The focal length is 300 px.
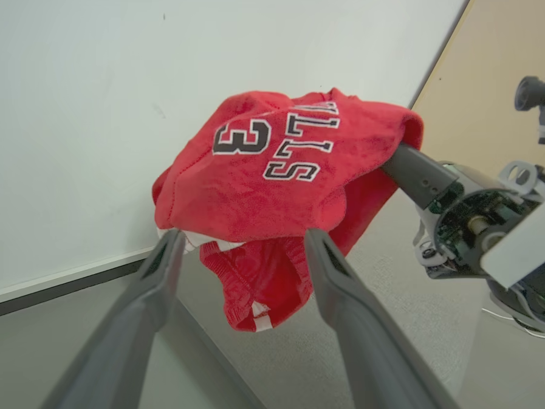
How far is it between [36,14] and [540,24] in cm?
151.9

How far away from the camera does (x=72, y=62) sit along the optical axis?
428mm

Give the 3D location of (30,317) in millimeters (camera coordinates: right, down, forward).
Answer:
(-528, 248, 573)

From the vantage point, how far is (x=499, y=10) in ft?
4.017

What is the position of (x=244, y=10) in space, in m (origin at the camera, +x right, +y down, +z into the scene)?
(-0.059, -0.404, 0.621)

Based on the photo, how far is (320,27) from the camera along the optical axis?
81.9cm

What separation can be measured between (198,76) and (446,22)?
1387 millimetres

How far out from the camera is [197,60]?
597 millimetres

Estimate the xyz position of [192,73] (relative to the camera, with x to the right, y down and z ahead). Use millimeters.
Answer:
(-165, -271, 603)

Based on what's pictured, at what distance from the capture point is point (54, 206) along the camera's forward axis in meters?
0.514

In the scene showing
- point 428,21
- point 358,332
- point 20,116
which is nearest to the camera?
point 358,332

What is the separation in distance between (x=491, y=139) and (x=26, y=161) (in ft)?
5.205

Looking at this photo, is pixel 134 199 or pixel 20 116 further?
pixel 134 199

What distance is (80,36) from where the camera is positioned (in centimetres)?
42.0

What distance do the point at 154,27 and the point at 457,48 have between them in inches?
54.08

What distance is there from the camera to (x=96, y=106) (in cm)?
48.8

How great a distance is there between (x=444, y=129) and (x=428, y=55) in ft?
1.186

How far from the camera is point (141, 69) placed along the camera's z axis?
1.700 ft

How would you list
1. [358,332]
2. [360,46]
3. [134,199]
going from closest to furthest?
[358,332], [134,199], [360,46]

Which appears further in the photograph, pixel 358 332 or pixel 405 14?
pixel 405 14

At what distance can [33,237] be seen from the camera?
510mm

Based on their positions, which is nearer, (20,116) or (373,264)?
(20,116)

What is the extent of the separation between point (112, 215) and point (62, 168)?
0.161m
